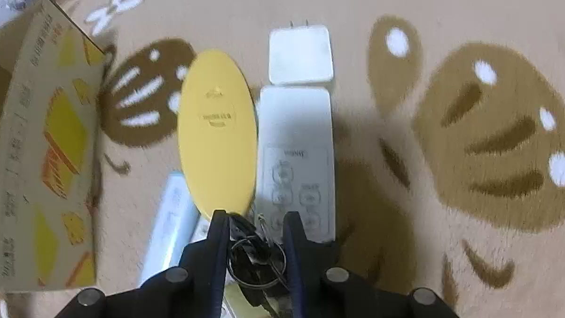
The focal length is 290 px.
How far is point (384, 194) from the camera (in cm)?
17.0
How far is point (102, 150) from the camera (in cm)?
24.2
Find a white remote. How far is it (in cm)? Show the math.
Position in the image: (296, 150)
Endpoints: (257, 164), (333, 164)
Size in pixels = 333 − 257 = 76 px
Real size ≈ 4.7 cm
Depth = focal length × real size / size in pixels = 290 × 4.7 / 76 = 17.9 cm
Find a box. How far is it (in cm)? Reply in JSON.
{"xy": [19, 144], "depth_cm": 15.4}
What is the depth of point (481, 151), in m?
0.15
